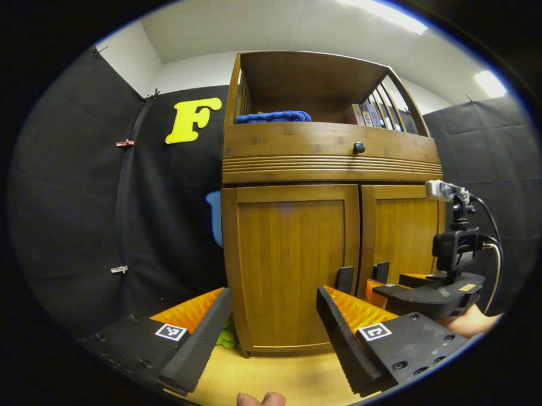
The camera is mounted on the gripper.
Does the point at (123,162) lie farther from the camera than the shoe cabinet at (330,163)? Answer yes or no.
yes

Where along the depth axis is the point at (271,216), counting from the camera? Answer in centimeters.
Measured from the camera, the point at (271,216) is 35.0 centimeters away.

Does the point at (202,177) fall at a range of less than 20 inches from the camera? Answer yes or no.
no

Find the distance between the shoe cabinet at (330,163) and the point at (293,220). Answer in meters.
Straight-line distance, the shoe cabinet at (330,163) to the point at (293,220): 0.151 meters.

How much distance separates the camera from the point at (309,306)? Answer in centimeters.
The range from the camera to the point at (309,306) is 34.2 centimeters.

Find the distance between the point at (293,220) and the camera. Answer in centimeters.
In camera coordinates, the point at (293,220) has a depth of 34.9 centimeters.

